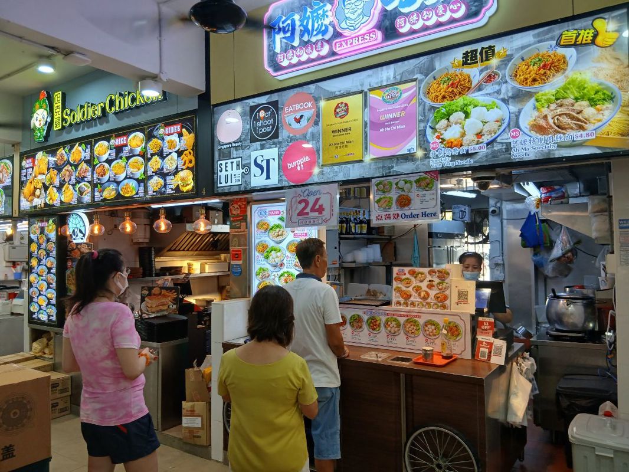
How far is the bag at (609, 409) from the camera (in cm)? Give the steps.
Opposite edges: (598, 410), (618, 410)
Real size ~ 10.8 cm
Apparent size = 618 - 598 = 20 px
Focal length ~ 470 px
Depth = focal length * real size / apparent size = 470 * 10.8 / 20 = 253.8 cm
